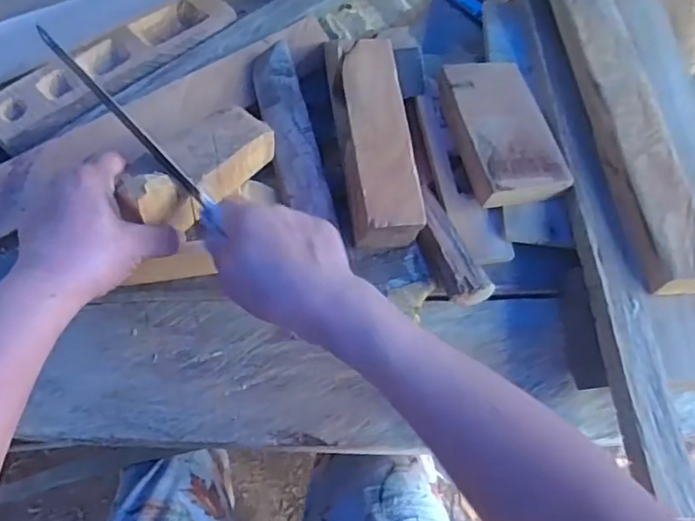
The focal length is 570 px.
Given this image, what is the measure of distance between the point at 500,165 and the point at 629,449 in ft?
0.781

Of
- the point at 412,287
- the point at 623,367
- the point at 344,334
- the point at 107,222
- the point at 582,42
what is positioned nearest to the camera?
the point at 344,334

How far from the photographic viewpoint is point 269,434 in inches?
17.25

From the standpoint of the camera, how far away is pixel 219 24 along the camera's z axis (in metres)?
0.572

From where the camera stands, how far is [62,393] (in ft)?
1.397

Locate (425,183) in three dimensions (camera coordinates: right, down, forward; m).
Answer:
(0.070, -0.071, 0.537)

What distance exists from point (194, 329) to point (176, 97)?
0.212 meters

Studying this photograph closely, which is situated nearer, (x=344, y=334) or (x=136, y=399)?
(x=344, y=334)

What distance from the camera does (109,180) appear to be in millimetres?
363

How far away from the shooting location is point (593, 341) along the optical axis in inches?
18.22

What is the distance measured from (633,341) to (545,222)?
0.123m

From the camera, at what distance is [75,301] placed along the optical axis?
324mm

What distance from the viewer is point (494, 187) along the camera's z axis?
0.488 m

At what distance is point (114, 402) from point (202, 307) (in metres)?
0.102

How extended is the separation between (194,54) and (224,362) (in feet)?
0.988

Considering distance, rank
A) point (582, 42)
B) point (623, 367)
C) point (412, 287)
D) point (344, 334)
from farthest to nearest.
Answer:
1. point (582, 42)
2. point (412, 287)
3. point (623, 367)
4. point (344, 334)

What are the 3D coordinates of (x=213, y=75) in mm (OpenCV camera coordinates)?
(-127, -173, 532)

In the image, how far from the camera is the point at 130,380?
0.443 meters

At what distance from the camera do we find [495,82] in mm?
550

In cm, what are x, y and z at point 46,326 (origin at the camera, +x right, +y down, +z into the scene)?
(-16.8, 3.7, 30.6)

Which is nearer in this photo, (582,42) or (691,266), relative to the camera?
(691,266)

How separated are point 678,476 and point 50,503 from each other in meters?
0.984

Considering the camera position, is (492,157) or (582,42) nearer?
(492,157)
